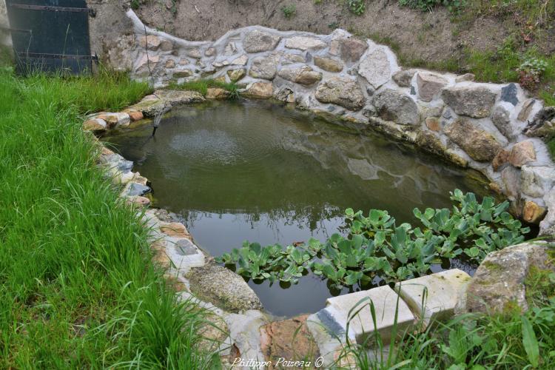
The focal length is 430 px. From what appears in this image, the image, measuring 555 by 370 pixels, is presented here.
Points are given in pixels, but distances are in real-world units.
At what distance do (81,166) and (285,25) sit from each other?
13.2 feet

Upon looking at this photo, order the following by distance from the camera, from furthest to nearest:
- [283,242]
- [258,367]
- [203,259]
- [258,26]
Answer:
[258,26]
[283,242]
[203,259]
[258,367]

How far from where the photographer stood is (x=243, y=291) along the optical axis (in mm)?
2305

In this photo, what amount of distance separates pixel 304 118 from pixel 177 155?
1.89m

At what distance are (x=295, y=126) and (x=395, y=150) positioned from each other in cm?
121

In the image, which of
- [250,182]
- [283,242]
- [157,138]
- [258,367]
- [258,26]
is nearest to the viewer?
[258,367]

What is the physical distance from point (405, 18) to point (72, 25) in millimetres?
4198

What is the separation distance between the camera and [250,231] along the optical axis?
3154mm

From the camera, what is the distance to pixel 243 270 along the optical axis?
8.76 feet

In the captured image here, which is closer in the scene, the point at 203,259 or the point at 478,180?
the point at 203,259

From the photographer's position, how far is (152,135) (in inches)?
183

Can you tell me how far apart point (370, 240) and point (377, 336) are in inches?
50.3

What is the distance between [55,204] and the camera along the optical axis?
2.61 metres

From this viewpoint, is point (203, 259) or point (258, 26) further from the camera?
point (258, 26)

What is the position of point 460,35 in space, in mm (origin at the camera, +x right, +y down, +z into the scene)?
(2027, -1659, 4812)

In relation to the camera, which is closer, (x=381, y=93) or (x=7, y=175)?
(x=7, y=175)

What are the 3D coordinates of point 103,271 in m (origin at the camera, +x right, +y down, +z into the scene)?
(-0.86, 0.43, 2.16)

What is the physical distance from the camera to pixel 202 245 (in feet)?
9.80

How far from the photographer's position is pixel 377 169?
422cm

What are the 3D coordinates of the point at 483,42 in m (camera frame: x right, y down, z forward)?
(2.18, -1.51, 4.61)

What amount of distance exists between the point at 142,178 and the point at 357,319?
2.21 m

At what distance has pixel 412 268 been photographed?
8.89 feet

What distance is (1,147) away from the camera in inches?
119
